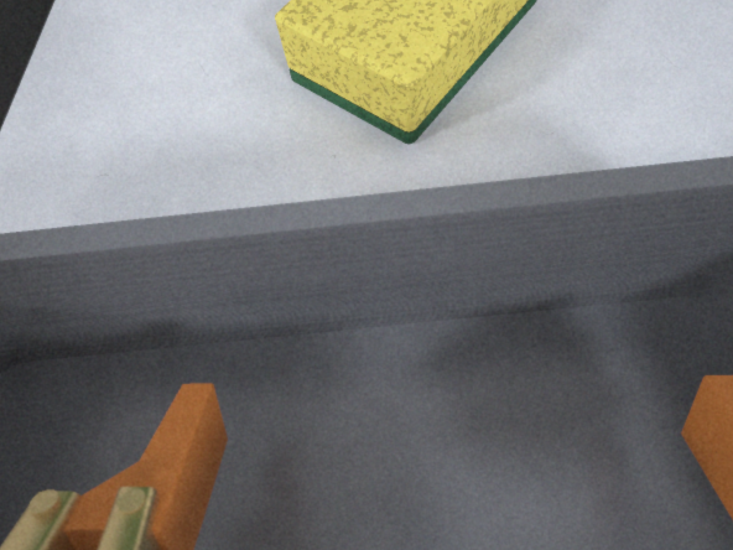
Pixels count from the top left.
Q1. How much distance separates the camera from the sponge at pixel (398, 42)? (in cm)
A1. Looks like 18.0 cm.

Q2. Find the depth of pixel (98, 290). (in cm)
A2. Maybe 13.1 cm.

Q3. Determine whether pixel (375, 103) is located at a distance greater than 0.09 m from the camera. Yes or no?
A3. yes

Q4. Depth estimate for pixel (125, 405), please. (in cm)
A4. The camera is 16.5 cm from pixel (125, 405).

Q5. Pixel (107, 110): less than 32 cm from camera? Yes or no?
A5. yes

